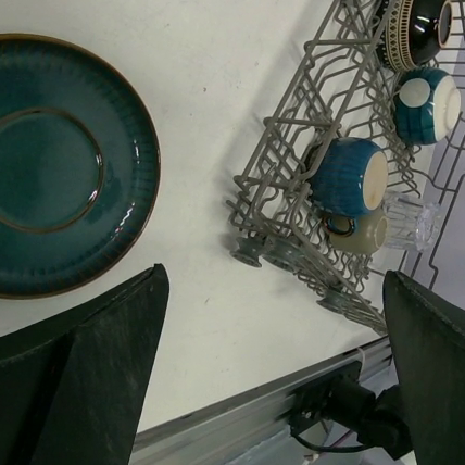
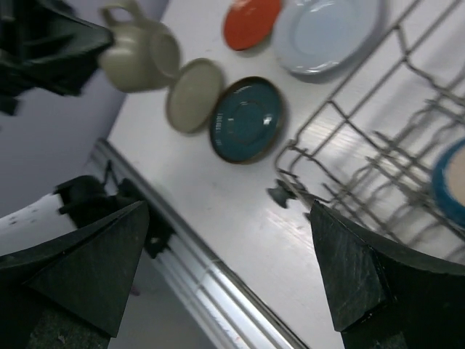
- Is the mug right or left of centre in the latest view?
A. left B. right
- A
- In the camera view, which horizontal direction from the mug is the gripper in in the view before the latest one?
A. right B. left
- B
